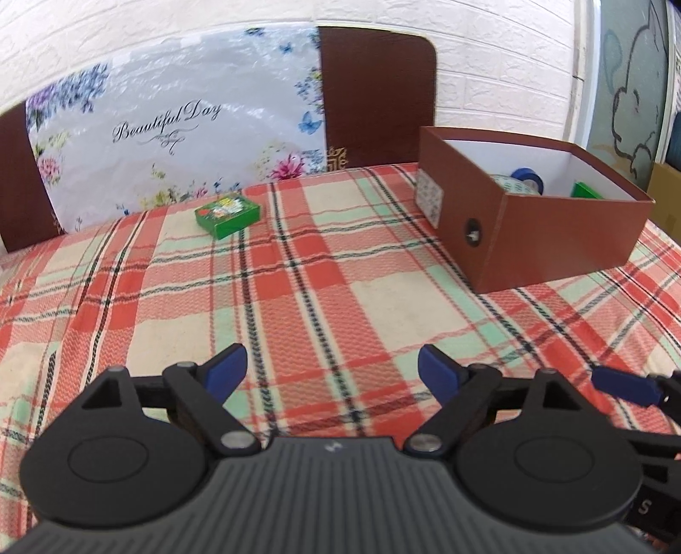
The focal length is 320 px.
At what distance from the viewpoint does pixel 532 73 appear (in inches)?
19.88

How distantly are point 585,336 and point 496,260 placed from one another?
0.118 metres

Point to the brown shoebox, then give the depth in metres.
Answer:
(532, 222), 0.221 metres

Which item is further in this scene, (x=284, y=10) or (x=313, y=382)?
(x=284, y=10)

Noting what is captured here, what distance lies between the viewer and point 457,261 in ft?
0.989

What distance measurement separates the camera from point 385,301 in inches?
10.45

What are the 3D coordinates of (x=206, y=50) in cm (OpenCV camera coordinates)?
(-17.4, -31.3, 33.7)

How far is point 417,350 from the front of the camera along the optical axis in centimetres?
22.4

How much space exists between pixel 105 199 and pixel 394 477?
1.769 ft

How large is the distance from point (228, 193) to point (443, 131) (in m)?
0.312

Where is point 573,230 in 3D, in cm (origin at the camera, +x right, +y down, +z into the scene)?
(23.0, -4.1, 23.3)

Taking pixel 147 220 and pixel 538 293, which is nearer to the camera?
pixel 538 293

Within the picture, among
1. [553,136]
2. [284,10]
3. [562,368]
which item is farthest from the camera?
[553,136]

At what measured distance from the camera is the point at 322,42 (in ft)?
1.243

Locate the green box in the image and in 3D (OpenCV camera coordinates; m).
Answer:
(228, 214), at (-0.118, -0.069, 0.351)

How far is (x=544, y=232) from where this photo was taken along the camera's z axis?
0.754 ft

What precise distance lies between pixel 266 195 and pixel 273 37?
0.238m

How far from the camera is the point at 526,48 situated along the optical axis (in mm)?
465

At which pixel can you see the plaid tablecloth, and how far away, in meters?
[298,290], 0.277 meters

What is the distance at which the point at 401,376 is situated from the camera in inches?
8.14
